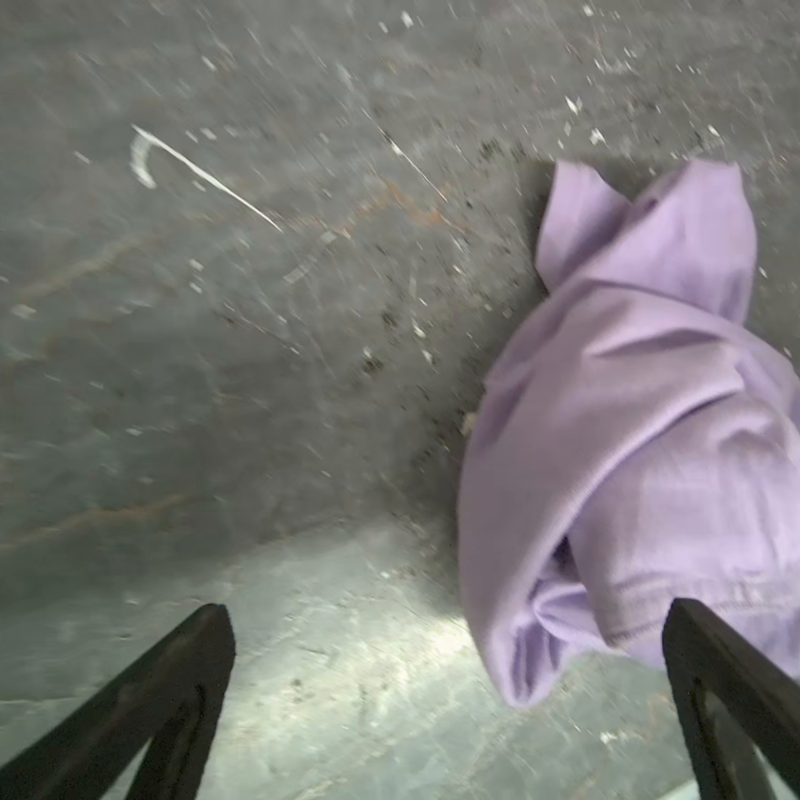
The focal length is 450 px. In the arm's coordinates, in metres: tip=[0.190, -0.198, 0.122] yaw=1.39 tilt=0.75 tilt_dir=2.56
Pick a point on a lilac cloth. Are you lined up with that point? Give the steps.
Lilac cloth: pixel (649, 487)
Spot straight below the gripper: (355, 562)
Error right in the image ≈ 0.076 m
Error up in the image ≈ 0.030 m
Image right, in the arm's axes = (cos(yaw), sin(yaw)) = (cos(1.39), sin(1.39)) = (0.180, 0.984)
Image up, in the arm's axes = (-sin(yaw), cos(yaw)) = (-0.984, 0.180)
Move = error right × image right + error up × image up = 0.076 × (0.180, 0.984) + 0.030 × (-0.984, 0.180) = (-0.016, 0.080) m
Goal = tip + move = (0.190, -0.198) + (-0.016, 0.080) = (0.174, -0.118) m
Distance to move = √((-0.016)² + 0.080²) = 0.082 m
Lined up (within 0.02 m)? 0.082 ≥ 0.02, so no
